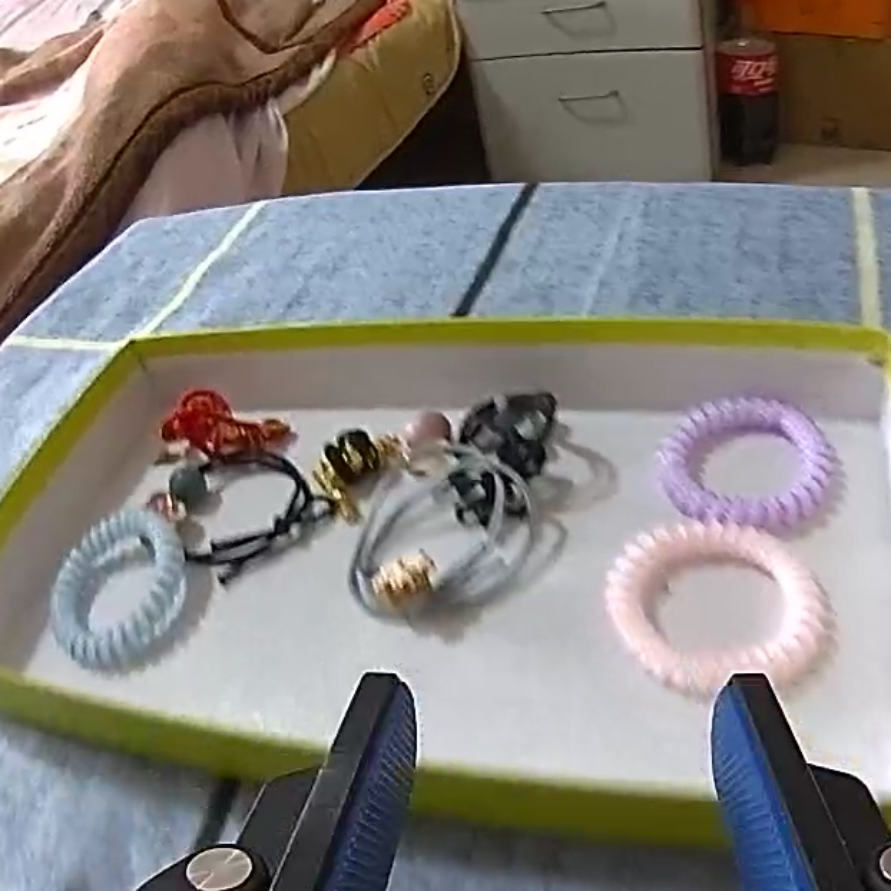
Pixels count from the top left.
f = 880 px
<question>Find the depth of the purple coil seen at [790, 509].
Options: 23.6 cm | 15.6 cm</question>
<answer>23.6 cm</answer>
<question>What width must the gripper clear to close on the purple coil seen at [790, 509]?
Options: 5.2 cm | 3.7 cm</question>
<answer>5.2 cm</answer>
